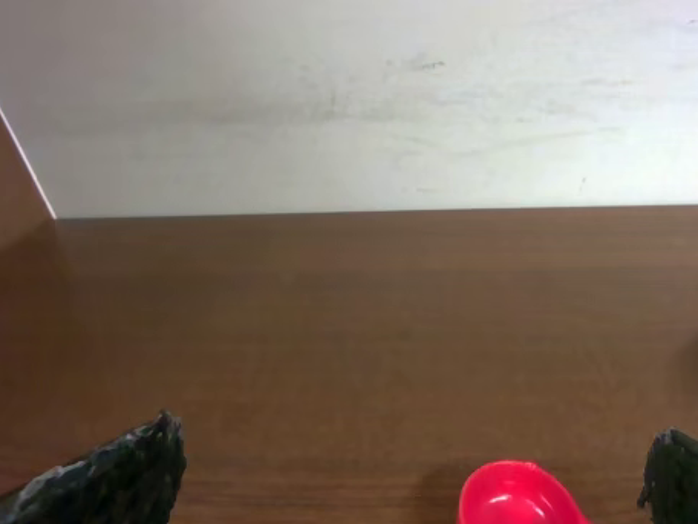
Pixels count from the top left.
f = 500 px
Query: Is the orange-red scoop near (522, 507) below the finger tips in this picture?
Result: Yes
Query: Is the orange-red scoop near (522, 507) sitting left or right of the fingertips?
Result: Right
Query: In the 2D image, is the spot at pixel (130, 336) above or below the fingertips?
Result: Above
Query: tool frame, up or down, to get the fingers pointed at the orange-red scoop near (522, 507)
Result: Down
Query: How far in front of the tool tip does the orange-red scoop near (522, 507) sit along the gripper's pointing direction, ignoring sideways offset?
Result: ~0.104 metres
